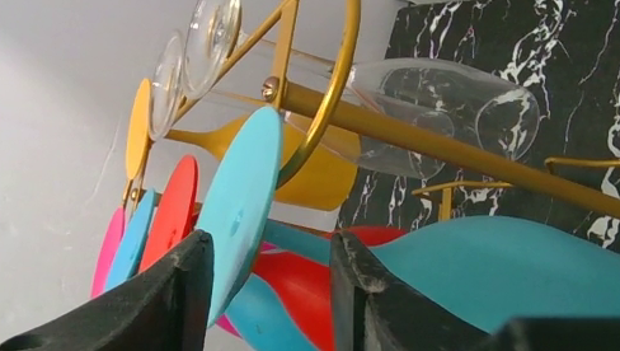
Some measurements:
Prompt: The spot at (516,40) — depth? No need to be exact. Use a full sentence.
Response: The depth at the spot at (516,40) is 0.56 metres.

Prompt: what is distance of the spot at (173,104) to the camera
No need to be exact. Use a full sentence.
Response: Relative to the camera, the spot at (173,104) sits at a depth of 0.32 metres.

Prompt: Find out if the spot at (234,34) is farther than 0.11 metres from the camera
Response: yep

